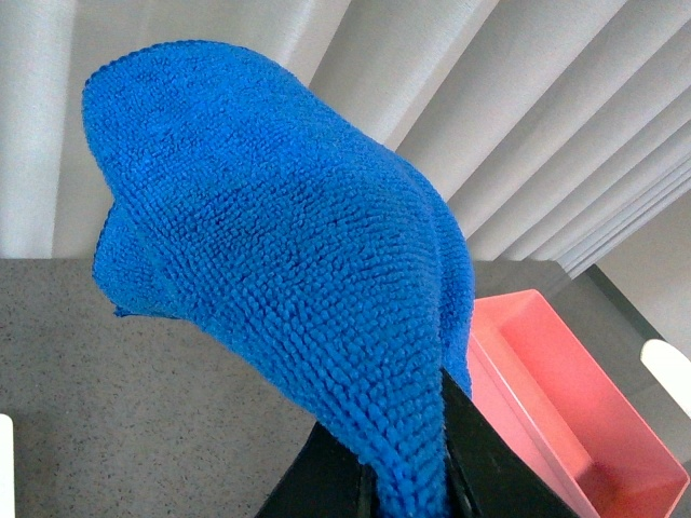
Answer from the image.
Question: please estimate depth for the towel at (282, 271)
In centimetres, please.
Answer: 7.8 centimetres

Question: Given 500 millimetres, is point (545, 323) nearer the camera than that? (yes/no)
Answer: no

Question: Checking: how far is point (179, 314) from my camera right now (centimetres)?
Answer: 8.8 centimetres

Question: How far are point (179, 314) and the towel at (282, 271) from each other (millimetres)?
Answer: 26 millimetres

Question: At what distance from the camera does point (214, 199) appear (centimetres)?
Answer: 9.1 centimetres

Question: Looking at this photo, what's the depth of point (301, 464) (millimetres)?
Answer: 63 millimetres

